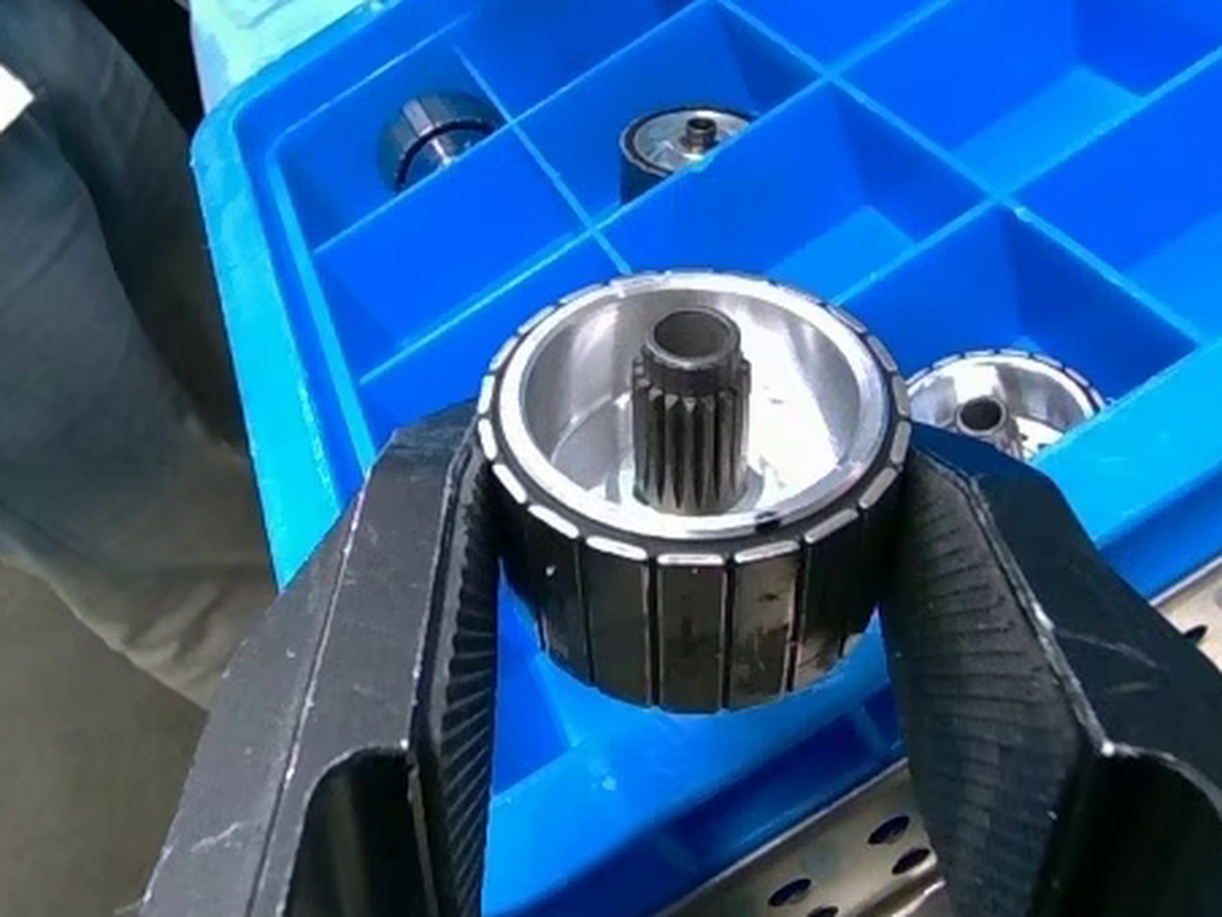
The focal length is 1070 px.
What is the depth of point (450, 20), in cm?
27.0
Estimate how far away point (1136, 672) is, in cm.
6.2
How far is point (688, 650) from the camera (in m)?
0.08
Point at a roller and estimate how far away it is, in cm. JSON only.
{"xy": [693, 490], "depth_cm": 8.5}
